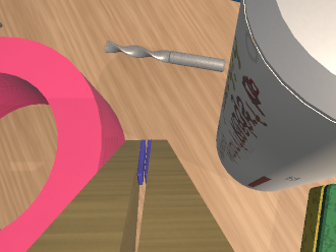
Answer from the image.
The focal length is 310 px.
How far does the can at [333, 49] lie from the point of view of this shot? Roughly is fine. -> 5 centimeters
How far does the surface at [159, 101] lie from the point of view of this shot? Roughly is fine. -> 19 centimeters
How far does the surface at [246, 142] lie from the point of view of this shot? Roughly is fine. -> 9 centimeters
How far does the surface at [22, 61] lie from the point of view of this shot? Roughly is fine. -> 15 centimeters
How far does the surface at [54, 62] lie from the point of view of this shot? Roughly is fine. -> 15 centimeters
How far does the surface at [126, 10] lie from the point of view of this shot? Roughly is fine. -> 21 centimeters
